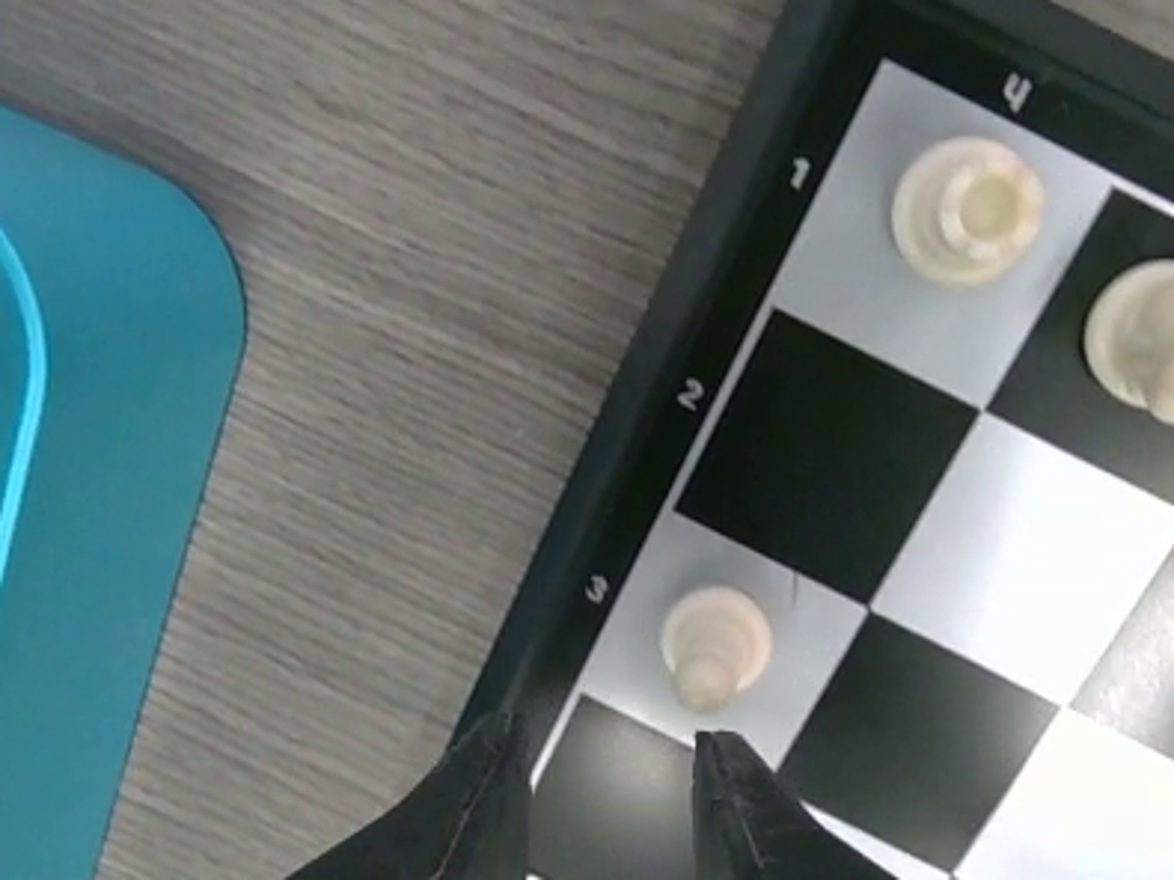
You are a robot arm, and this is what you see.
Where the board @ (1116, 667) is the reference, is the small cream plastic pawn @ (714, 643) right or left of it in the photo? left
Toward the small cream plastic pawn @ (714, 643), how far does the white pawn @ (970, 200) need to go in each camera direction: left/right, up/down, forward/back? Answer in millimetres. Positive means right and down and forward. -24, 49, 43
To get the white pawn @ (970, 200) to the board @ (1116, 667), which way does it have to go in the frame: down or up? down
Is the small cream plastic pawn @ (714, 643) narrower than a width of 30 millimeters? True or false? true
